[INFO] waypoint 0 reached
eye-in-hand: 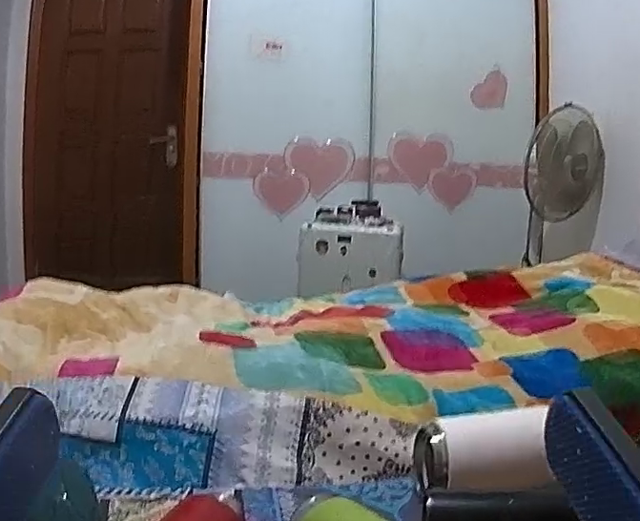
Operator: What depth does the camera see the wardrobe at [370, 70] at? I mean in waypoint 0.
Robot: 2.34 m
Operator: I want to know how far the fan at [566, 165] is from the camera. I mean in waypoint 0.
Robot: 1.97 m
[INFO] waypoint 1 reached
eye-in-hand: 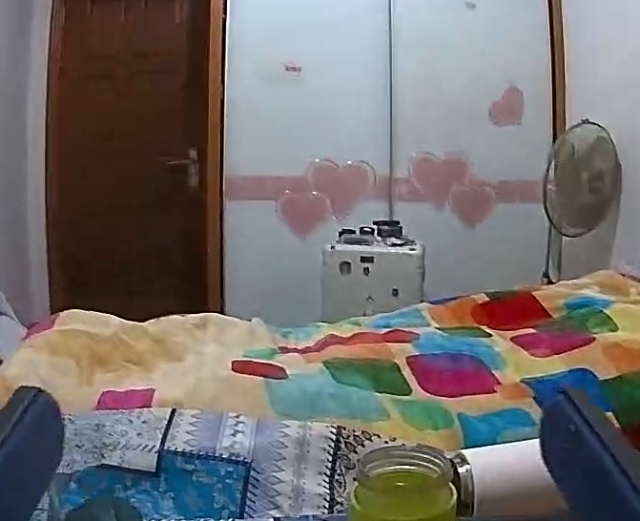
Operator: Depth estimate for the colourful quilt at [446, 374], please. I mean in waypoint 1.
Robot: 1.05 m
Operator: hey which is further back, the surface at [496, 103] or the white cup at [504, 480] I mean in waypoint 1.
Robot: the surface at [496, 103]
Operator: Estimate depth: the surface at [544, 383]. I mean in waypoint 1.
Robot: 1.03 m
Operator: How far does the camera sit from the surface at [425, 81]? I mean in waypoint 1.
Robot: 2.39 m
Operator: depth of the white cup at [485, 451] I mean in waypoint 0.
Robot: 0.48 m
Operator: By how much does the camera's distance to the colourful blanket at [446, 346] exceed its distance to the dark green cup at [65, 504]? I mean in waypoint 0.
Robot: 0.67 m
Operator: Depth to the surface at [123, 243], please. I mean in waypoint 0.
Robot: 2.89 m
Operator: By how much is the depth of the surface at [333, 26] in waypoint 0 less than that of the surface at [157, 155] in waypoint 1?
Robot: 0.59 m
